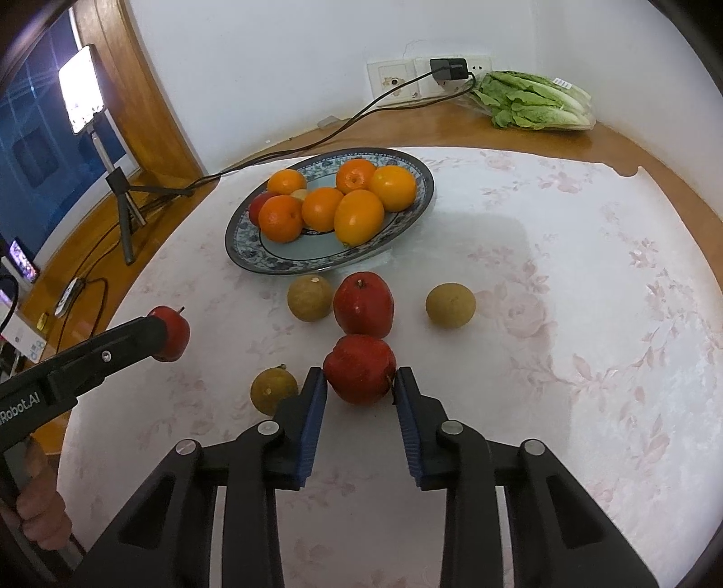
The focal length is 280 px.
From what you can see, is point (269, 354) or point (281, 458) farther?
point (269, 354)

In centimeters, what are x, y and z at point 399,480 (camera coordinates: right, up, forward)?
(1.6, -7.6, 10.2)

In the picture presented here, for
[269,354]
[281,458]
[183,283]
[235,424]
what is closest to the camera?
[281,458]

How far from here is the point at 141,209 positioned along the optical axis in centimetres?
37.4

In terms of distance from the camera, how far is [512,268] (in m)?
0.15

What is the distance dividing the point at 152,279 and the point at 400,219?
263 millimetres

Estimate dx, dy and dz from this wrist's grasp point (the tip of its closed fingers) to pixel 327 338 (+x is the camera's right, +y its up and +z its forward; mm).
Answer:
(-20, 18, 24)

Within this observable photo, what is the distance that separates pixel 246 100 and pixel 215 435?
18.64 inches

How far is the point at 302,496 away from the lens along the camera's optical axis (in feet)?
0.34

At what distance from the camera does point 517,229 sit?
171 mm

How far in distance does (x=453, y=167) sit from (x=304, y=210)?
0.15 m

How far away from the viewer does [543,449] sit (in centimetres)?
6.1

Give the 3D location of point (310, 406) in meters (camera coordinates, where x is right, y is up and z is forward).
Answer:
(-0.018, -0.035, 0.091)

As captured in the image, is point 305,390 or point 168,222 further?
point 168,222

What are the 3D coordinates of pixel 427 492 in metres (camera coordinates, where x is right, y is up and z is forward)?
(0.028, -0.080, 0.096)

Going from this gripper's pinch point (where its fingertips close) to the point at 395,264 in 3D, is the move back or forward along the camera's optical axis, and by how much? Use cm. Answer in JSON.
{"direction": "forward", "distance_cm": 4.6}

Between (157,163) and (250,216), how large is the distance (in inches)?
13.13

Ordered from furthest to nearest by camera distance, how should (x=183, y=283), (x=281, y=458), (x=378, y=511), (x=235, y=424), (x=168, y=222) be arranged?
(x=168, y=222), (x=183, y=283), (x=235, y=424), (x=378, y=511), (x=281, y=458)

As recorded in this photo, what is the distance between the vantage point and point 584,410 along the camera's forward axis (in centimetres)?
9.5

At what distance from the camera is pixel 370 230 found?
0.17 metres

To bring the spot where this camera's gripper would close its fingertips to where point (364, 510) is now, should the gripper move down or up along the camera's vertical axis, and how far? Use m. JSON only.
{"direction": "down", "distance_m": 0.053}

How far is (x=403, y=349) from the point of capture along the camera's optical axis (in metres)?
0.14

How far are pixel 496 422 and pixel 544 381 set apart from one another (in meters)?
0.03

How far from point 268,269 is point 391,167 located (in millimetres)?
110

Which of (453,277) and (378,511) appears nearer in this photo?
(378,511)

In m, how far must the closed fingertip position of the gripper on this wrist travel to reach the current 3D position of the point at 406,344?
0.03

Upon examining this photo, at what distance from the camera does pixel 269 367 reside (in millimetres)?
150
